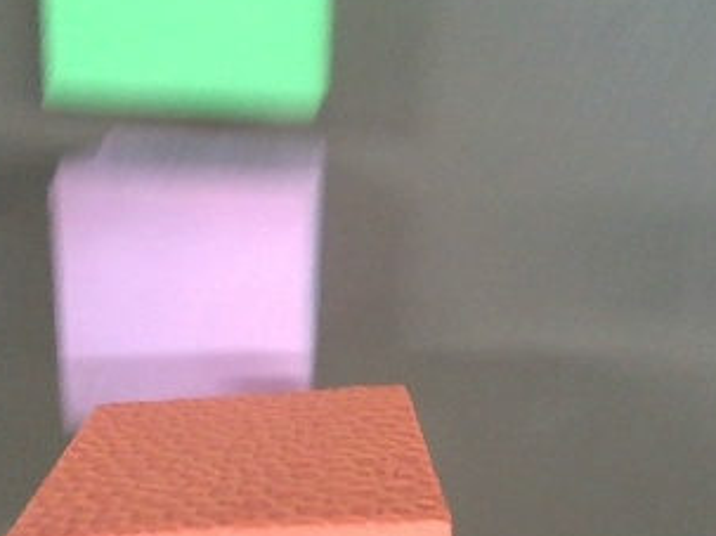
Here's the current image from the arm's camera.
Question: distance from camera to the spot at [643, 81] (millimetres)? Answer in JSON.
Answer: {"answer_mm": 256}

Question: distance from camera to the spot at [124, 48] (millimetres)? Answer in JSON.
Answer: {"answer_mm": 204}

Question: distance from camera to the spot at [464, 494] (millimetres)? Answer in JSON.
Answer: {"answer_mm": 294}

Question: distance from camera to the spot at [161, 520] (millimetres)? Answer in JSON.
Answer: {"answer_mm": 119}

Question: distance from camera to the spot at [5, 445] (millimetres)? Answer in JSON.
Answer: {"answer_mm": 286}

Question: distance from camera to the spot at [594, 456] (millimetres)? Answer in JSON.
Answer: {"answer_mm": 291}

